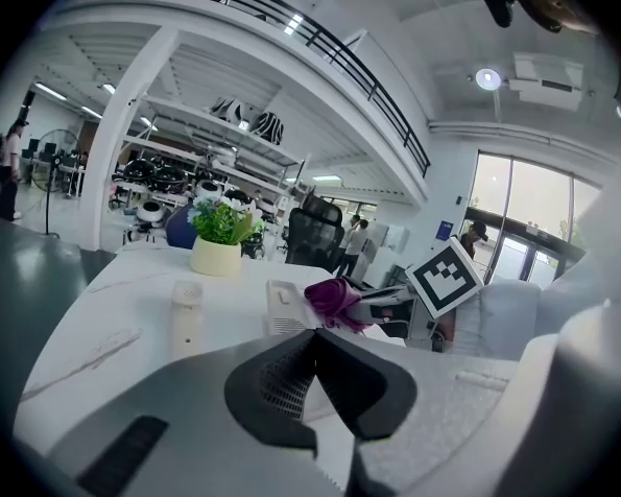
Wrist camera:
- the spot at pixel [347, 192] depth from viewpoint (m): 5.23
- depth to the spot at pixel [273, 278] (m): 0.45
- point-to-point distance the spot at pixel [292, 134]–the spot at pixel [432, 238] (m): 3.91
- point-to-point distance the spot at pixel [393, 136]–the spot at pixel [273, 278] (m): 2.87
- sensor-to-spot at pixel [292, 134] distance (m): 2.97
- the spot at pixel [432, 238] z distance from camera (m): 3.10
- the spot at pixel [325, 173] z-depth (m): 4.40
